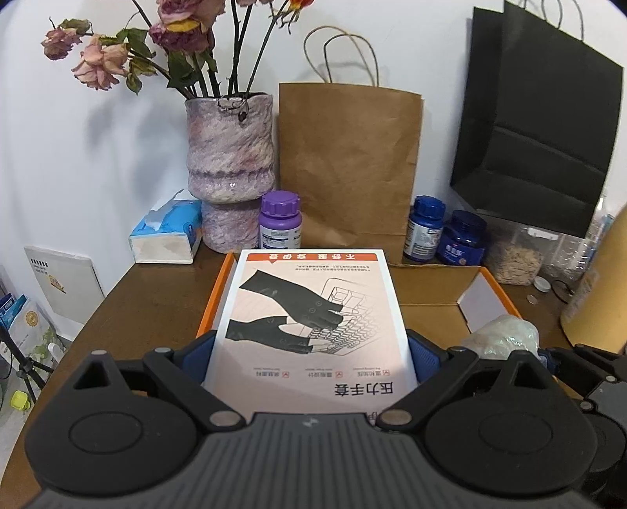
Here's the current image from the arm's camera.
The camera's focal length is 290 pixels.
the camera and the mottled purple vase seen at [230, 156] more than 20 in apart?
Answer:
No.
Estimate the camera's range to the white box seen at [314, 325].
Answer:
Roughly 5.4 in.
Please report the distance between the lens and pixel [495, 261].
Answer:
Close to 17.3 in.
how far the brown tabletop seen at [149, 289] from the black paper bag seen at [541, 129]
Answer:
Around 23.8 in, point to point.
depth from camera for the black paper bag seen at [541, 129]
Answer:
The camera is 11.2 in from the black paper bag seen at [541, 129].
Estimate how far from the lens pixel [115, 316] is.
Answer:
Depth: 12.5 in.
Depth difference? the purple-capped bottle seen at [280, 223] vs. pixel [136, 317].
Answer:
Depth difference is 3.0 in.
